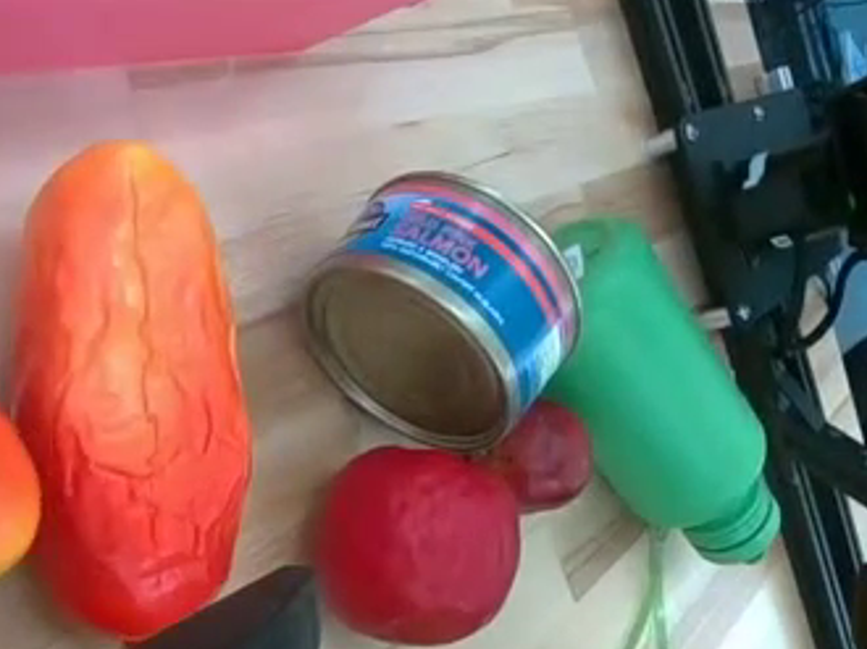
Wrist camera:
Question: Dragging the orange pepper at (127, 379) to the left in the image: toward the centre or away from the centre?
Answer: away from the centre

Question: From the camera's perspective, should a hand pushing the red tomato at (419, 542) sideways toward the gripper start on its left or right side?
Answer: left

Question: Seen from behind a backlit sign showing this photo, does the smaller red fruit at (542, 455) appear to the left or right of the orange pepper at (127, 379)?
Answer: left

Question: In the camera's view, shifting the gripper which way, left or right, would narrow the sideways gap to the red tomato at (419, 542)?
Answer: left

